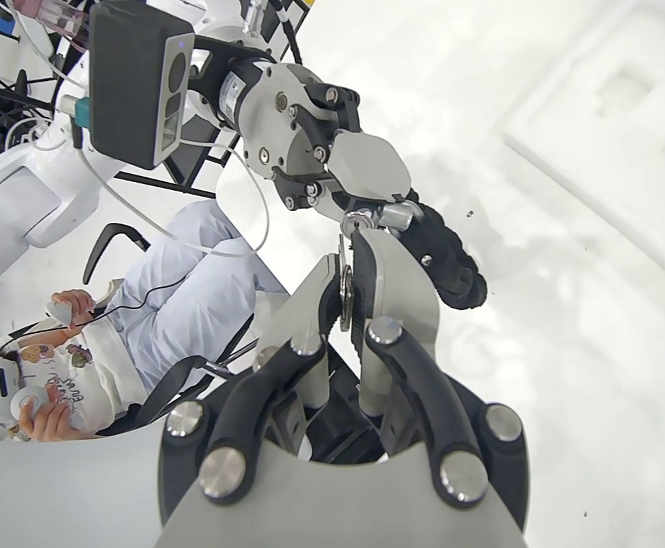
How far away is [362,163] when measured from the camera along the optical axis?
0.174 meters

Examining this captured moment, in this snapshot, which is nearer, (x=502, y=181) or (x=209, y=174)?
(x=502, y=181)

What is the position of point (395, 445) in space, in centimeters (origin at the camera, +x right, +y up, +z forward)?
(1.7, -4.6, 8.6)

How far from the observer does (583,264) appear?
33.5 centimetres

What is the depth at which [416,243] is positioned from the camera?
191 millimetres

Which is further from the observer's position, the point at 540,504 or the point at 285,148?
the point at 540,504

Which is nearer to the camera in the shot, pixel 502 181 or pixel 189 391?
pixel 502 181

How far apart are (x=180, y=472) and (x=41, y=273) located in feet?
14.224

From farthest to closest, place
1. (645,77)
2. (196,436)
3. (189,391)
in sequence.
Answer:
1. (189,391)
2. (645,77)
3. (196,436)

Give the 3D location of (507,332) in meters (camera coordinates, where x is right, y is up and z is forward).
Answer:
(0.217, -0.074, 0.384)

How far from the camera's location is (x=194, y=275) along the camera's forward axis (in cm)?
87.6

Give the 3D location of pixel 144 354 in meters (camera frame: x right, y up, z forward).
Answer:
(-0.486, -0.207, 0.865)

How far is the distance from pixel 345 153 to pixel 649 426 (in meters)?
0.425

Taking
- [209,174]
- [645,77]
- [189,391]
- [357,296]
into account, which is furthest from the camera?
[209,174]

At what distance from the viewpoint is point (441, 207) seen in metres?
0.428

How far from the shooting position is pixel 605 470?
0.326 m

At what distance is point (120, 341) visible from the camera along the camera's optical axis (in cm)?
87.2

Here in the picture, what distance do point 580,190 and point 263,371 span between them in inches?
15.12

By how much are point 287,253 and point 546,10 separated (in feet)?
1.705

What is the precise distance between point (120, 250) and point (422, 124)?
2.349 metres

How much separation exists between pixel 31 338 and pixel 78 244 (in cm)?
243.7

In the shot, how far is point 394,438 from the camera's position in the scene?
8.6cm

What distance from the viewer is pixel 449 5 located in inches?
16.09
